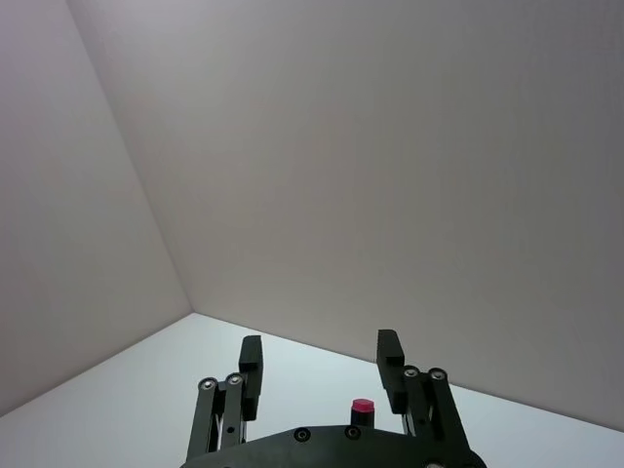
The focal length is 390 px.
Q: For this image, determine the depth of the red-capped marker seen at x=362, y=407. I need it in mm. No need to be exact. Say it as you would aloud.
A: Two hundred four millimetres
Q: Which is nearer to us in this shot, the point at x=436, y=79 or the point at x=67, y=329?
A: The point at x=436, y=79
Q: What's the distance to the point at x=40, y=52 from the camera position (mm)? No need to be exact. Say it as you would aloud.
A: Six hundred ninety-eight millimetres
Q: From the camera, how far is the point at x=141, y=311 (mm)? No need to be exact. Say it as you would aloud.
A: Eight hundred forty-three millimetres
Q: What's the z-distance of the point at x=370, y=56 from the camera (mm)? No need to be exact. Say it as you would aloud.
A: Three hundred sixty-three millimetres
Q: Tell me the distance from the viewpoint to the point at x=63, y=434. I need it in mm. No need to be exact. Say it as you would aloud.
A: Five hundred ninety millimetres
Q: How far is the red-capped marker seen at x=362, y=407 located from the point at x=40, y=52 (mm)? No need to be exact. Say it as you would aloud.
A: Eight hundred thirty-six millimetres
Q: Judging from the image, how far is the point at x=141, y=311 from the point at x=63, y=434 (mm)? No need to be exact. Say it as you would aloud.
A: Two hundred eighty-nine millimetres
